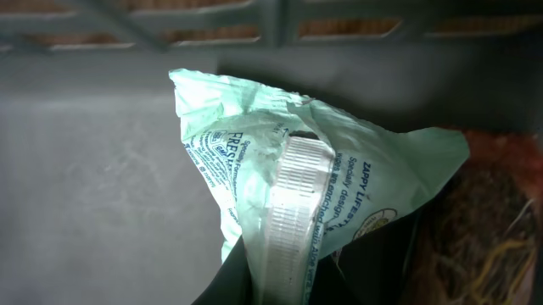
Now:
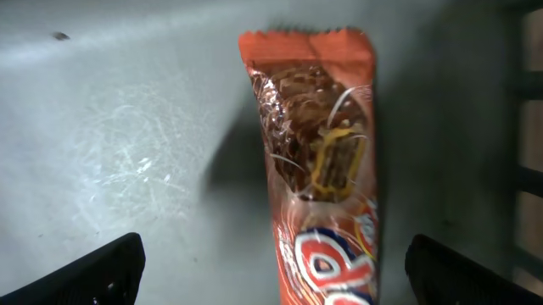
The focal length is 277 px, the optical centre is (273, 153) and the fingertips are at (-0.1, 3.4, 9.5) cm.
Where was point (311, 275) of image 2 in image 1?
out of view
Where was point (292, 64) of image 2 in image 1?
[479, 167]
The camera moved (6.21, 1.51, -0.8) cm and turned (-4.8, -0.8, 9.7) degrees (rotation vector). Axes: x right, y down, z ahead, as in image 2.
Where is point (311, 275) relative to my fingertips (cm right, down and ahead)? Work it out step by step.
Match in image 1: out of view, so can't triangulate
Depth by eye ≈ 11.4 cm
Right of the camera = (x - centre x) * depth / focal length = (311 - 273) * 11.4 / 277 = 1.6 cm
Down from the camera = (y - centre y) * depth / focal length = (275 - 153) * 11.4 / 277 = 5.0 cm
Offset = (right, down, depth) - fingertips = (1.6, 5.0, 11.4) - (-0.1, 3.4, 9.5) = (1.7, 1.6, 1.9) cm
Between the fingers? no
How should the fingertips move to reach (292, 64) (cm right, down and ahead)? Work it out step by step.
Match in image 1: (479, 167)
Lens distortion: small
With the camera's turn undone = (479, 167) rotated by (4.8, 0.8, -9.7) degrees = (483, 108)
Parallax in x = 483 - 292 = 191 px
Pixels from centre = 483 - 273 = 210 px
Depth = (focal length * move right - pixels from centre * move ahead) / parallax = (277 * 6.21 - 210 * (-0.8)) / 191 = (1720.17 - (-168)) / 191 = 1888.17 / 191 = 9.9 cm
Right of the camera = (x - centre x) * depth / focal length = (292 - 273) * 9.9 / 277 = 0.7 cm
Down from the camera = (y - centre y) * depth / focal length = (64 - 153) * 9.9 / 277 = -3.2 cm
Offset = (right, down, depth) - fingertips = (0.7, -3.2, 9.9) - (-0.1, 3.4, 9.5) = (0.8, -6.6, 0.4) cm
Between the fingers? no
